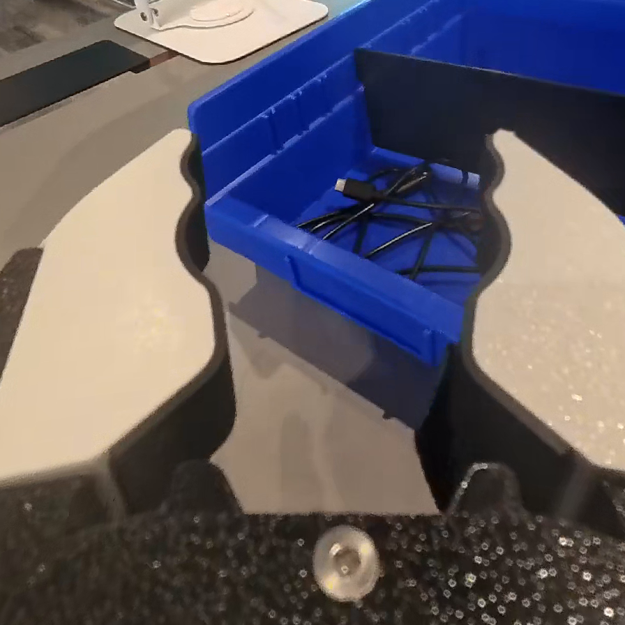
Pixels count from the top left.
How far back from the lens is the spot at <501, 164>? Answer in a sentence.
The depth of the spot at <501, 164> is 10.6 centimetres.
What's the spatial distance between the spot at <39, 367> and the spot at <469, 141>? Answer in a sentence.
The Euclidean distance from the spot at <39, 367> to the spot at <469, 141> measures 30.5 centimetres.
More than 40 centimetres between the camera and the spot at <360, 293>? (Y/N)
N.
